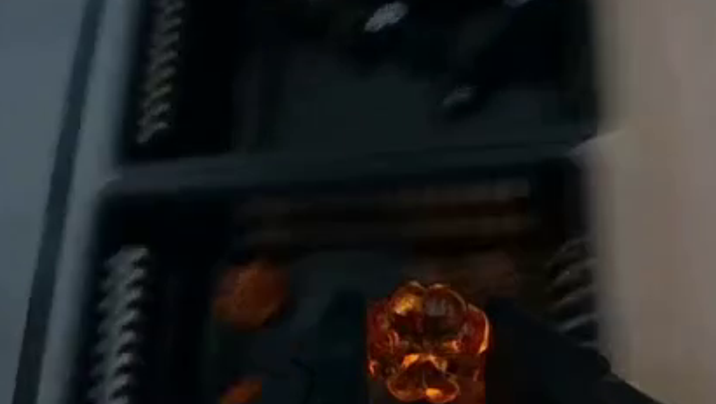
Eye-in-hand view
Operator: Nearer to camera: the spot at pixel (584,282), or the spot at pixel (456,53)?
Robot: spot at pixel (584,282)
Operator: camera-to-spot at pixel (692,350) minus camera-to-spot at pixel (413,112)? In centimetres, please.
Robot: -5.3
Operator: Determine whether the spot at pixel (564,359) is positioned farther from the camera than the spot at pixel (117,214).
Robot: No
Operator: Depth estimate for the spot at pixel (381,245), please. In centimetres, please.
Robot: 19.8
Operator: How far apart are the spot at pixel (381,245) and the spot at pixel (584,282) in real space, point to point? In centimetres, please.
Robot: 7.2
